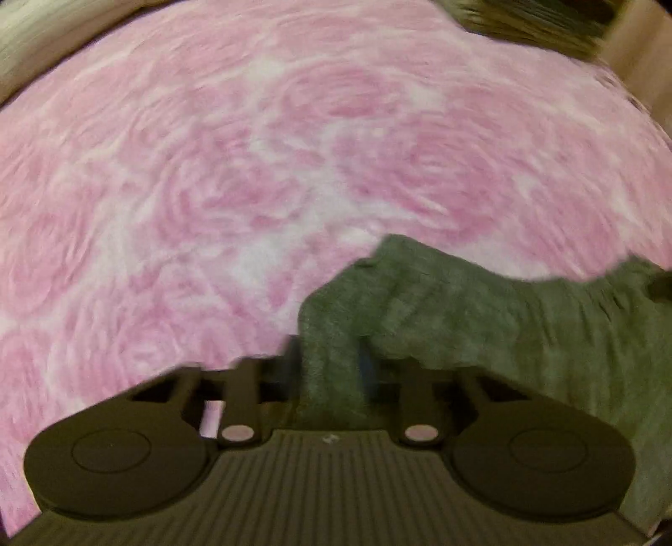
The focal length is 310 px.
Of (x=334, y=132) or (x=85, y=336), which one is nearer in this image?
(x=85, y=336)

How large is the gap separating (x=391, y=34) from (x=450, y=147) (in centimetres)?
18.6

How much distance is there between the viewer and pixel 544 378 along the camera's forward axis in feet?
0.478

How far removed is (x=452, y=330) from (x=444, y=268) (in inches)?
1.44

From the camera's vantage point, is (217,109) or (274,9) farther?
(274,9)

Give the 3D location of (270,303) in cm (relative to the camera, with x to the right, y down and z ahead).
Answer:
(-3.4, 2.0, 17.1)

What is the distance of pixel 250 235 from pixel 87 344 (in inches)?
5.12

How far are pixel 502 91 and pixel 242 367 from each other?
0.354 meters

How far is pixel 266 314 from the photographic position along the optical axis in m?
0.169

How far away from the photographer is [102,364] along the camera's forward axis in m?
0.147

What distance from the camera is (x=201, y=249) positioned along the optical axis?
0.179 metres

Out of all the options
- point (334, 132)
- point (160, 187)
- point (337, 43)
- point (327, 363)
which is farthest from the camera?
point (337, 43)

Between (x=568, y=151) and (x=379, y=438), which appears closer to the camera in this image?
(x=379, y=438)

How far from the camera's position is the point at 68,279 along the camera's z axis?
16.3 cm

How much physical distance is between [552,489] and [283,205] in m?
0.191

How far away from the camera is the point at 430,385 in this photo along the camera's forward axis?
0.081m

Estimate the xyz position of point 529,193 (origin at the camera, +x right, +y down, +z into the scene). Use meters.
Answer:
(0.162, -0.061, 0.216)

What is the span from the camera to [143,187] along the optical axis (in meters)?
0.192

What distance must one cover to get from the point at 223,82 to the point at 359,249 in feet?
0.653

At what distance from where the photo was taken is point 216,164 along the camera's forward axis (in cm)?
20.2

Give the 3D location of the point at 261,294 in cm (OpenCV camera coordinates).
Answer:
(-3.9, 1.5, 17.2)

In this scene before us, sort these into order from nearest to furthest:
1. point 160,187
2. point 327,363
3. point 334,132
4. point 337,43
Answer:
1. point 327,363
2. point 160,187
3. point 334,132
4. point 337,43

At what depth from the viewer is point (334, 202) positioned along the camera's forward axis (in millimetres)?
197
